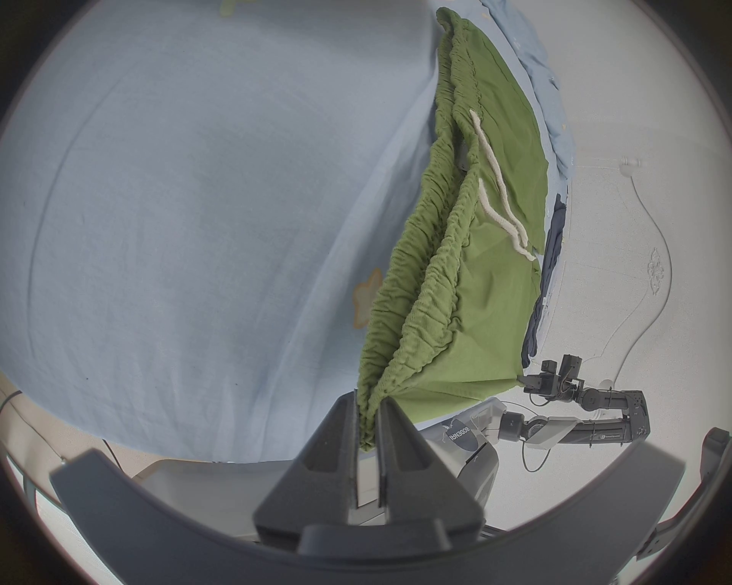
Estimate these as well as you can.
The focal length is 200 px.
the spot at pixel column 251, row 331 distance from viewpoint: 0.084m
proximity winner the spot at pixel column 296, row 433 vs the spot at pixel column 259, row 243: the spot at pixel column 259, row 243
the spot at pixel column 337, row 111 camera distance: 0.080m
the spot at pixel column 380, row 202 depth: 0.108m
